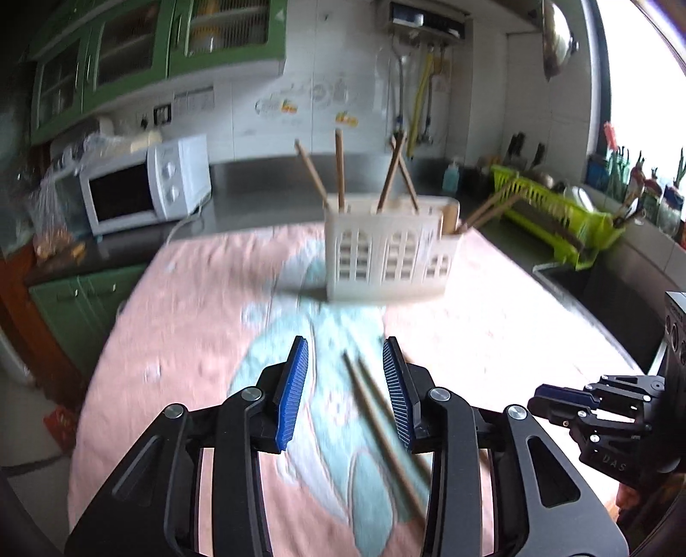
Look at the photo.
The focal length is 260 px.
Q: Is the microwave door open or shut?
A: Shut
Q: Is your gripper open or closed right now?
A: Open
Q: What's the camera depth reading for the spot at pixel x=183, y=324? [mm]
A: 326 mm
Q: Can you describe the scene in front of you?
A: I'm in a kitchen, facing a table covered with a pink and light blue cloth. A white basket with wooden sticks in and around it stands on the table, and more sticks lie on the cloth in front of it. Behind are a white microwave, green cabinets, and a bright green dish rack beside the sink.
Q: I'm trying to tell which is farther from the camera, the spot at pixel x=325, y=419 or the white holder at x=388, y=253.
A: The white holder at x=388, y=253
Q: Is the spot at pixel x=263, y=388 less than 200 mm from the camera? Answer yes or no.
A: Yes
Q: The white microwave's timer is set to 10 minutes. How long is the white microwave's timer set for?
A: 10 minutes
